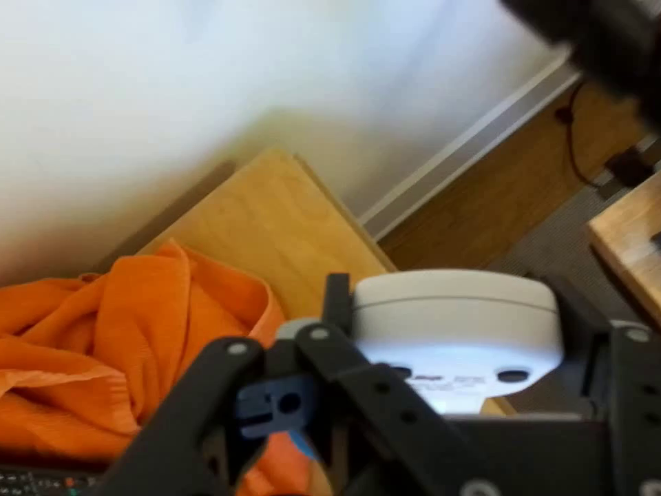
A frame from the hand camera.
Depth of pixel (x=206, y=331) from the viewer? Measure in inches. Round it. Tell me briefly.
18 in or so.
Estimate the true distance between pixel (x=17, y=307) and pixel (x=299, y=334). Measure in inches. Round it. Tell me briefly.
Approximately 17 in.
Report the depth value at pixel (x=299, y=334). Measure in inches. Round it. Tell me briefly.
The camera is 5 in from pixel (x=299, y=334).
